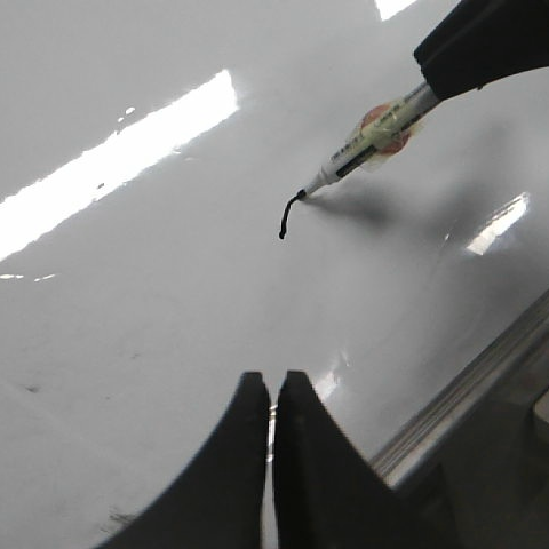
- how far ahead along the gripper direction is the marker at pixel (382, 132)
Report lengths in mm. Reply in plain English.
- Ignoring sideways offset, the marker at pixel (382, 132) is ahead of the fingertips along the gripper's axis by 206 millimeters.
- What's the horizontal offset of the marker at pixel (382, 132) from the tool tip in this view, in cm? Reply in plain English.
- The left/right gap between the gripper fingers and the marker at pixel (382, 132) measures 6.2 centimeters to the right.
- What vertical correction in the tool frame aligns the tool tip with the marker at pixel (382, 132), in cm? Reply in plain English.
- The TCP, moving up or down in the gripper's own frame to center on the marker at pixel (382, 132), needs to go 2.6 centimeters up.
